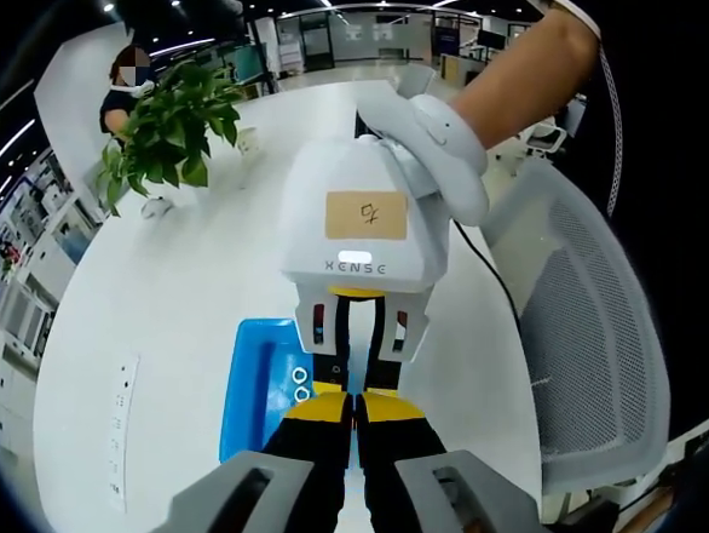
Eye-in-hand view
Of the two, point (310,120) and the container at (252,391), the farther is point (310,120).
